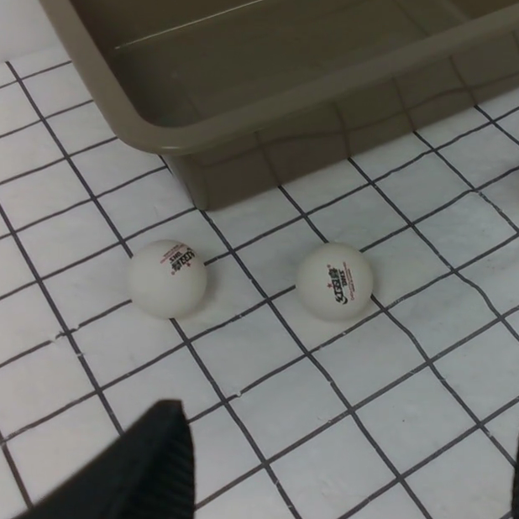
### Looking at the ball near [169, 273], how wide is it, in millimetres?
39 millimetres

### Give the depth of the ball near [169, 273] relative to the camera. (Unit: millimetres)
373 millimetres

